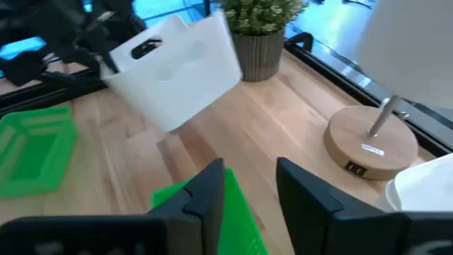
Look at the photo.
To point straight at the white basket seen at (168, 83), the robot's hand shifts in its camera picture up.
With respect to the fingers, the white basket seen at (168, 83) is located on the left.
